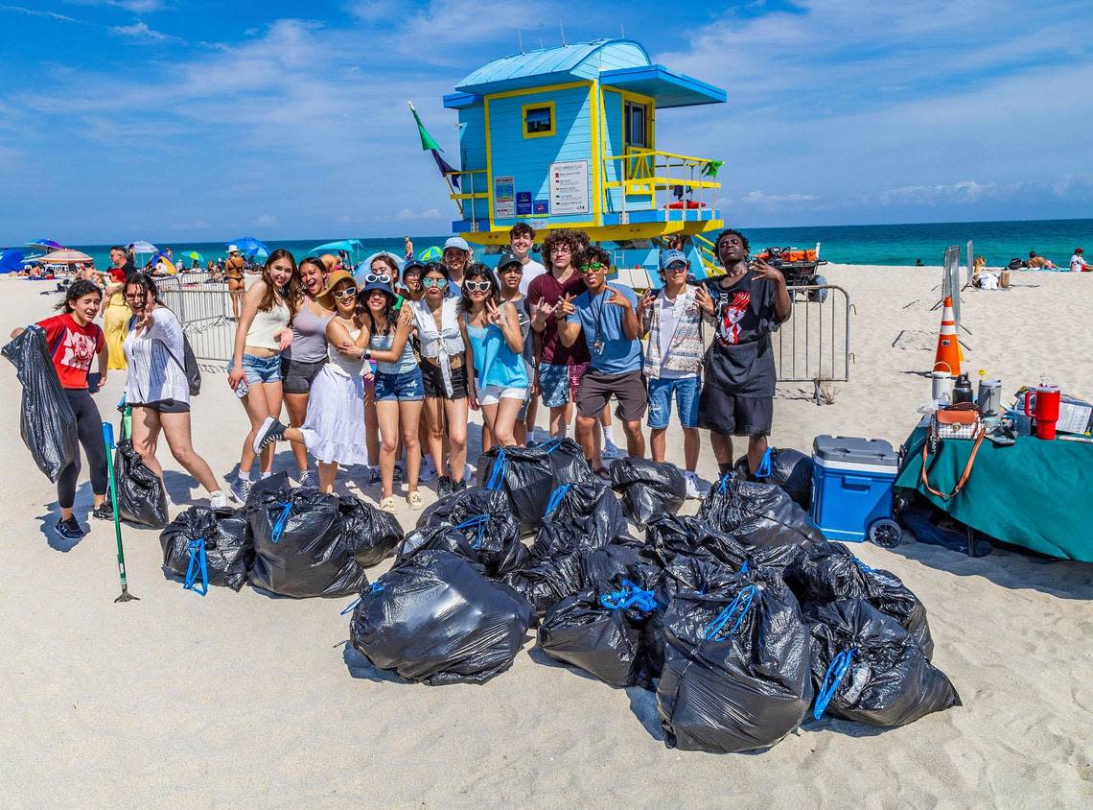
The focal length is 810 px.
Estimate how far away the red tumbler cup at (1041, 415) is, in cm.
433.2
